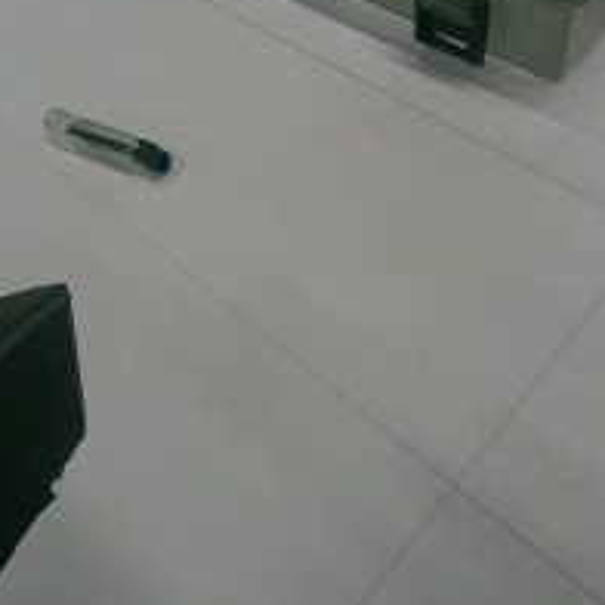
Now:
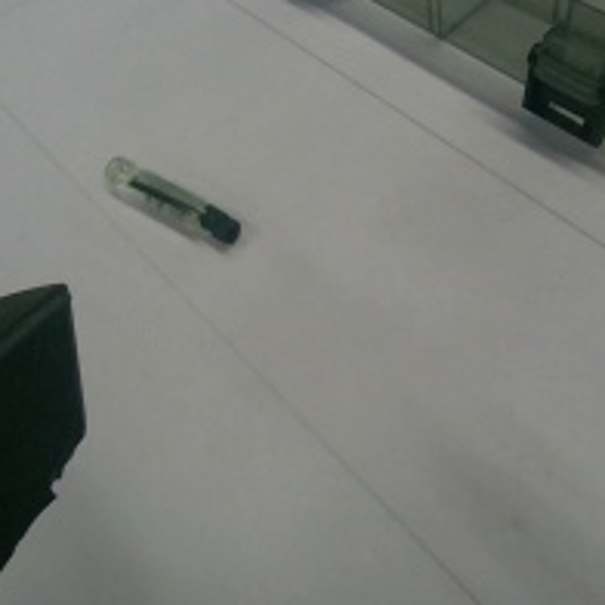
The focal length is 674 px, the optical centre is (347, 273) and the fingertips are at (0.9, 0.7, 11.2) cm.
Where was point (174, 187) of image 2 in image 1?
[107, 129]
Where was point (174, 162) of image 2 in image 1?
[108, 110]
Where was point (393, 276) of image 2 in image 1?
[311, 186]
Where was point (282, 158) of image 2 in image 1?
[207, 100]
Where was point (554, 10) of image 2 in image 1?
out of view
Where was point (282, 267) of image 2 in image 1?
[214, 188]
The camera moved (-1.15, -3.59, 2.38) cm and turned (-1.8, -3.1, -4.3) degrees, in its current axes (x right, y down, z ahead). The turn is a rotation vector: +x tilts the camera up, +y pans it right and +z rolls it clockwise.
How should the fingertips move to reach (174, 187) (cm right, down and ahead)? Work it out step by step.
Same point in image 1: (107, 129)
Lens distortion: small
Without the rotation = (107, 129) rotated by (1.8, 3.1, 4.3) degrees = (158, 93)
Disparity in y = 93 - 187 = -94 px
Pixels from centre = 93 - 273 = -180 px
Depth = (focal length * move down - pixels from centre * move ahead) / disparity = (674 * (-3.59) - (-180) * 2.38) / (-94) = (-2419.66 - (-428.4)) / (-94) = -1991.26 / (-94) = 21.2 cm
Right of the camera = (x - centre x) * depth / focal length = (174 - 347) * 21.2 / 674 = -5.4 cm
Down from the camera = (y - centre y) * depth / focal length = (187 - 273) * 21.2 / 674 = -2.7 cm
Offset = (right, down, depth) - fingertips = (-5.4, -2.7, 21.2) - (0.9, 0.7, 11.2) = (-6.3, -3.4, 10.0) cm
Between the fingers? no
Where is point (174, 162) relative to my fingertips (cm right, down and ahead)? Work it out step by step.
Same point in image 1: (108, 110)
Lens distortion: small
Without the rotation = (108, 110) rotated by (1.8, 3.1, 4.3) degrees = (160, 74)
Disparity in y = 74 - 162 = -88 px
Pixels from centre = 74 - 273 = -199 px
Depth = (focal length * move down - pixels from centre * move ahead) / disparity = (674 * (-3.59) - (-199) * 2.38) / (-88) = (-2419.66 - (-473.62)) / (-88) = -1946.04 / (-88) = 22.1 cm
Right of the camera = (x - centre x) * depth / focal length = (174 - 347) * 22.1 / 674 = -5.7 cm
Down from the camera = (y - centre y) * depth / focal length = (162 - 273) * 22.1 / 674 = -3.6 cm
Offset = (right, down, depth) - fingertips = (-5.7, -3.6, 22.1) - (0.9, 0.7, 11.2) = (-6.6, -4.3, 10.9) cm
Between the fingers? no
